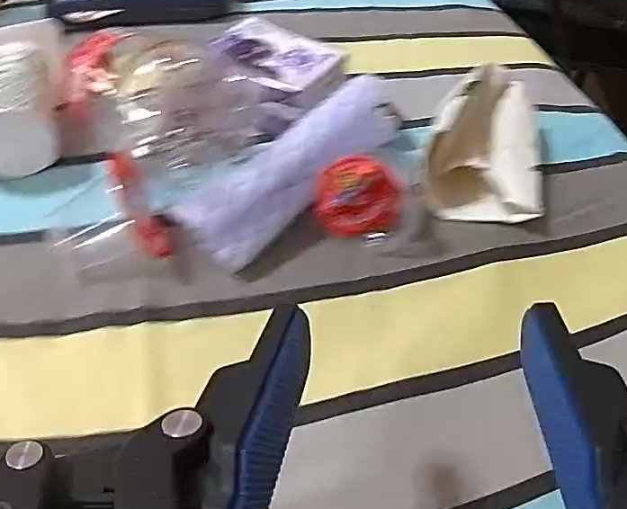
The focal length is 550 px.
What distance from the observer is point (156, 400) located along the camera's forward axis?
19.2cm

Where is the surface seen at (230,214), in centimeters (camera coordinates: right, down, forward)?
(-3.3, -1.5, 21.8)

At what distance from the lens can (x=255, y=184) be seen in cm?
22.1

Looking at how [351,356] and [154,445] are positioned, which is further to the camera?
[351,356]

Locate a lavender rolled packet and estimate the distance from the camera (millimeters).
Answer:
[290,172], 226 millimeters

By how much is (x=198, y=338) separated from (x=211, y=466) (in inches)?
5.24

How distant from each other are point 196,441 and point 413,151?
0.770ft

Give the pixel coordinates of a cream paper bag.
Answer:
(483, 145)

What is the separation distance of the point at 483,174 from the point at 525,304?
6.8 cm

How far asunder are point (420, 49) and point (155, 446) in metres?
0.34

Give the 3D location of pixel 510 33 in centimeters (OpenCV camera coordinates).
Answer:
(15.2, -17.3, 39.0)

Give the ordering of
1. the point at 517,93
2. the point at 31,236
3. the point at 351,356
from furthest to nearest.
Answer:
the point at 517,93 > the point at 31,236 > the point at 351,356

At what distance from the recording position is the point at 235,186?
0.722 feet

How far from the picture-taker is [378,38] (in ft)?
1.21

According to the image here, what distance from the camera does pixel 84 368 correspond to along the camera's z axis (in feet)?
0.65

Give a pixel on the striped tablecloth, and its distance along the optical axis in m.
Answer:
[65, 352], 0.201 m

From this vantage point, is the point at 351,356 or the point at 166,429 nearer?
the point at 166,429

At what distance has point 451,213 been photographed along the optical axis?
258 millimetres

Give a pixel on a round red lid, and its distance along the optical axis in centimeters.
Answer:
(357,196), 23.4 centimeters

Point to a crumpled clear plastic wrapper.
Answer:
(173, 118)

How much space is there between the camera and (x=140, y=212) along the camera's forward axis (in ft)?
0.69

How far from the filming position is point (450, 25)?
39.1 centimetres
